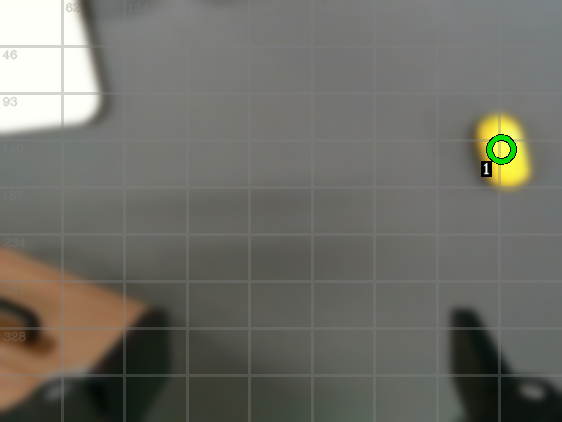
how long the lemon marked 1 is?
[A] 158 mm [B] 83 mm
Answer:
[B]
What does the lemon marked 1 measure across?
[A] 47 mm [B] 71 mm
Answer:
[A]
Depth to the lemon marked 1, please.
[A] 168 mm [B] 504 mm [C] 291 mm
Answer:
[B]
